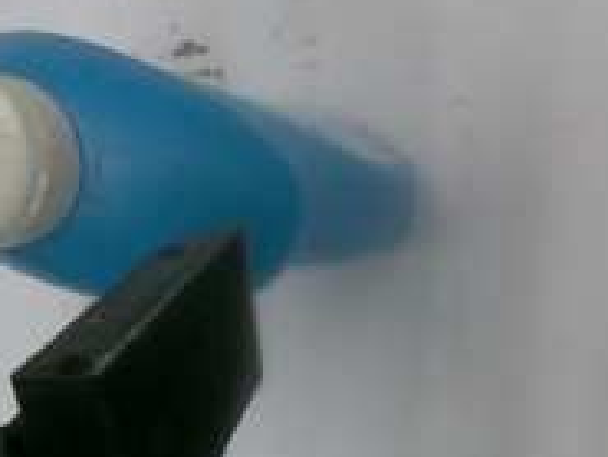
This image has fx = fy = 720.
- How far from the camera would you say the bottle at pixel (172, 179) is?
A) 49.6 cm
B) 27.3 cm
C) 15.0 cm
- C)
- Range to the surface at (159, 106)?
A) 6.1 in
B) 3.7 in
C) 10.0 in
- A)
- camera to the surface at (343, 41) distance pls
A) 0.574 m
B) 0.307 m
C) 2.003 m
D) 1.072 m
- B)
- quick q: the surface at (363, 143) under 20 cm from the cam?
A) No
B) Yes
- A)
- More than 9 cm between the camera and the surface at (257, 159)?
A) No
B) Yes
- B)
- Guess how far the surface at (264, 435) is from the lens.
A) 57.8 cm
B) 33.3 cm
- B)
